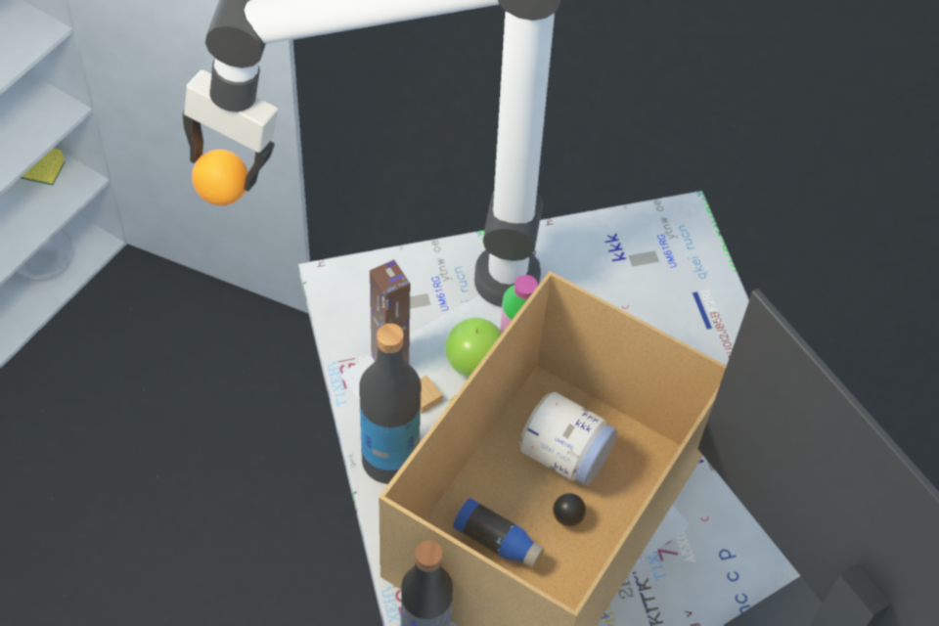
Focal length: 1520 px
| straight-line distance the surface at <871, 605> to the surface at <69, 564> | 1.75 meters. |
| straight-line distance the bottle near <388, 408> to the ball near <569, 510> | 0.28 meters. |
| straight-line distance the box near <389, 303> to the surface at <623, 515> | 0.41 meters. |
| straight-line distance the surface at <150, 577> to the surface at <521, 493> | 1.15 meters. |
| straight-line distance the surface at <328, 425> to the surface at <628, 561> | 1.32 meters. |
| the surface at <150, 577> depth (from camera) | 2.88 meters. |
